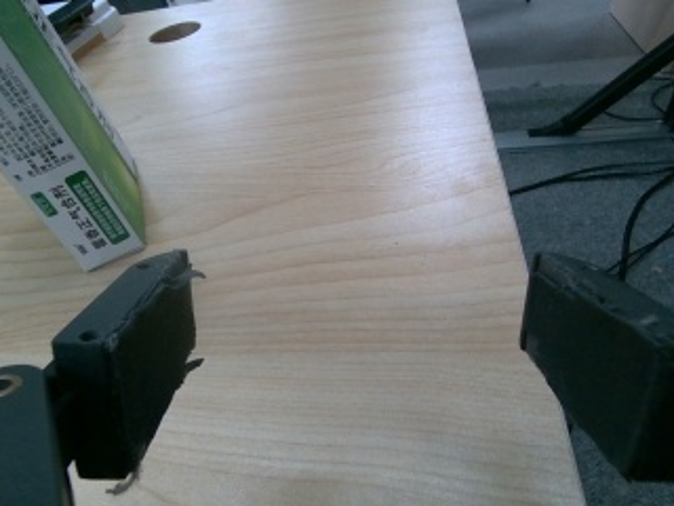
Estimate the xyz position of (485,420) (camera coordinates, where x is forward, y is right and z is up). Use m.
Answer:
(0.125, 0.040, -0.046)

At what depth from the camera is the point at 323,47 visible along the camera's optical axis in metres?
0.334

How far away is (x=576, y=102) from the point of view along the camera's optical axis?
1342 mm

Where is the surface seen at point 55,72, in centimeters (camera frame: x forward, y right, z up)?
(17.3, -10.9, 7.0)

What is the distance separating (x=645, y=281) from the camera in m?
0.890

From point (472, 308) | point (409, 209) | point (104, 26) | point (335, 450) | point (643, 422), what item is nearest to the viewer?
point (643, 422)

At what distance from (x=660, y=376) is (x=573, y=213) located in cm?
109.0

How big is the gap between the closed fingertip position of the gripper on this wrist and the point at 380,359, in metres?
0.042

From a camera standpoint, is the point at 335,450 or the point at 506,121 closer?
the point at 335,450

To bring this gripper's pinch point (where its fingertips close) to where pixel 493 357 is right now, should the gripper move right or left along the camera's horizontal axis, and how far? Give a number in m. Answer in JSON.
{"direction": "right", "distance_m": 0.042}

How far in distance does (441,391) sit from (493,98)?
1.457 m

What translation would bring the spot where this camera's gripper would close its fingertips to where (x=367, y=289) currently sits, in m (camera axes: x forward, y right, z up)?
(0.052, 0.006, -0.007)

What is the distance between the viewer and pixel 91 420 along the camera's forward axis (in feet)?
0.215

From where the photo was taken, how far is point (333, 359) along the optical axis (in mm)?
146

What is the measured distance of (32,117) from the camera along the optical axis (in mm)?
151

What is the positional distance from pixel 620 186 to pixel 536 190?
182 millimetres

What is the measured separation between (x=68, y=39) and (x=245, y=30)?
15.3 cm

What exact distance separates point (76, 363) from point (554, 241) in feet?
3.438

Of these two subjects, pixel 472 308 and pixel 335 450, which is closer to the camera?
pixel 335 450

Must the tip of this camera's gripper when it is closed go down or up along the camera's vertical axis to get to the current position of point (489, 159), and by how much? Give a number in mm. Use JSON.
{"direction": "up", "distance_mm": 49}

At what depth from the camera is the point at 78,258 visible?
0.188 metres

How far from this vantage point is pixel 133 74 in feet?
1.167

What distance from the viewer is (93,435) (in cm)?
6.6

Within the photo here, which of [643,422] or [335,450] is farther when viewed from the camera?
[335,450]

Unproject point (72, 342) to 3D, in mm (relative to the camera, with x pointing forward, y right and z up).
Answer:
(63, -37, -13)

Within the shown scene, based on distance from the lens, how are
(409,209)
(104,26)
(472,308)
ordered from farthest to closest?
(104,26) > (409,209) > (472,308)

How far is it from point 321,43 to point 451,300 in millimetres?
256
